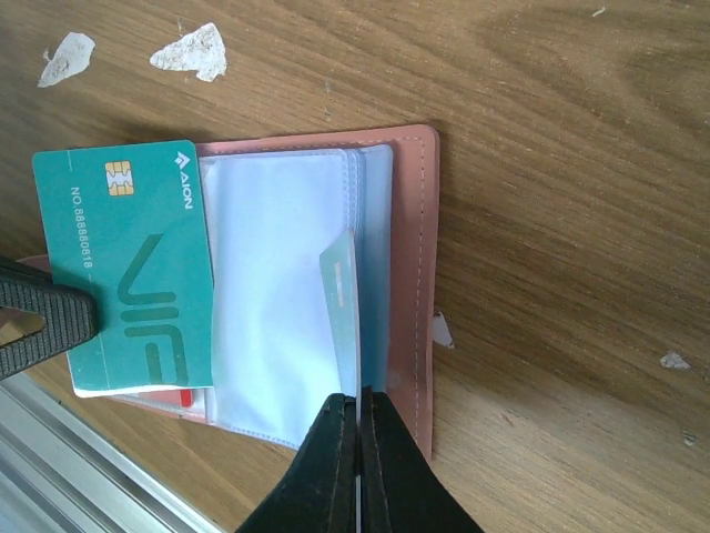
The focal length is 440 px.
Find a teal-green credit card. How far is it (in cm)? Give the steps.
Pixel: (122, 205)
Endpoints: (114, 147), (142, 390)
Span in the image = √((142 - 114)² + (390 - 147)²) = 245 px
Real span ≈ 8.4 cm
Distance from the camera = focal length · real span / span in the image = 440 · 8.4 / 245 = 15.1 cm
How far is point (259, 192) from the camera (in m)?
0.135
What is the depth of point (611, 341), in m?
0.110
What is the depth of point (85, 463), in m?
0.209
